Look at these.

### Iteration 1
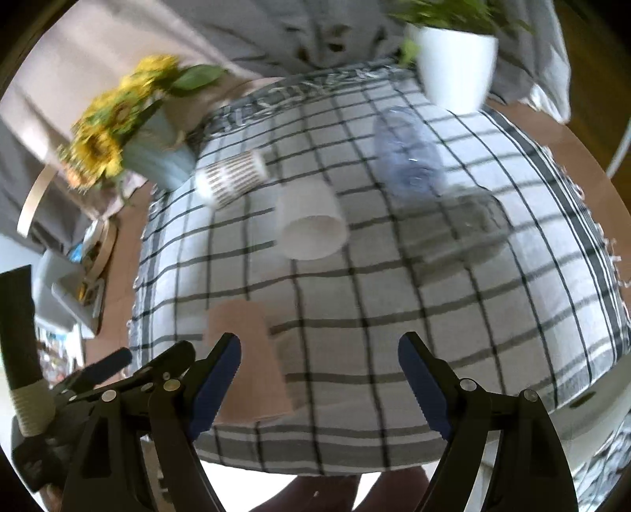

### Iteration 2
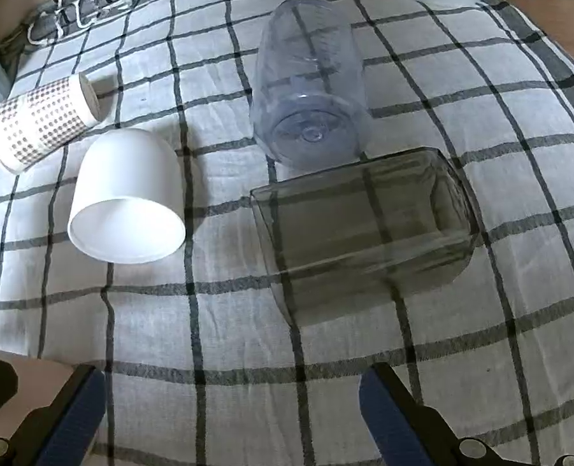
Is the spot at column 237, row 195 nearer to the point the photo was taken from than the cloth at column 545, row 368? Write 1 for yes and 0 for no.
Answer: 0
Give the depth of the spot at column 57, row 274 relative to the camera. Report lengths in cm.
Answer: 24.6 cm
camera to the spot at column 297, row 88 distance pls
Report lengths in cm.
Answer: 20.0 cm
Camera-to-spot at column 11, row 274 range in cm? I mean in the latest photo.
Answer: 25.5 cm
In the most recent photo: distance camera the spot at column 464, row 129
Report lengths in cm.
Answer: 23.9 cm
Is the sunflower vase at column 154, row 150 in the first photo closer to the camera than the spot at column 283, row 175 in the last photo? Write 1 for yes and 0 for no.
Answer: 0
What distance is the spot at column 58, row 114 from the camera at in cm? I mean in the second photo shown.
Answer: 27.0 cm
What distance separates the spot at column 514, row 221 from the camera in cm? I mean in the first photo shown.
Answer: 20.1 cm
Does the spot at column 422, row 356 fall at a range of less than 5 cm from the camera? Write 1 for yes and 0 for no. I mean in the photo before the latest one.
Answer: 0
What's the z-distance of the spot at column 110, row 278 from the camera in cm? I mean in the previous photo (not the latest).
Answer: 40.1 cm
